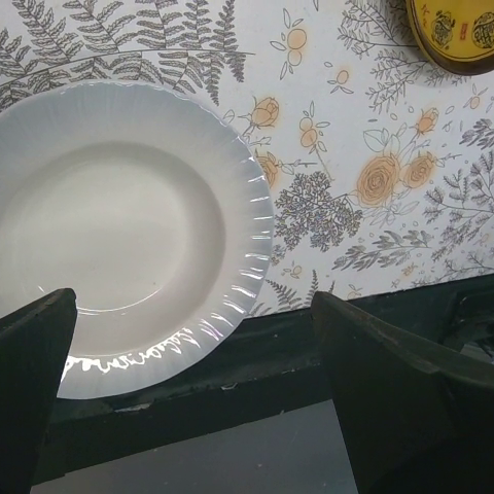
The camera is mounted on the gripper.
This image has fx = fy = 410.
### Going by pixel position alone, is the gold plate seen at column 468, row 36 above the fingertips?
yes

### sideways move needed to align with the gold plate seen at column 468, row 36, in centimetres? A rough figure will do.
19 cm right

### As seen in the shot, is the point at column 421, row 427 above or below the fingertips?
below

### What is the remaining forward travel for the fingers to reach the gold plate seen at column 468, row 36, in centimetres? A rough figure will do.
approx. 20 cm

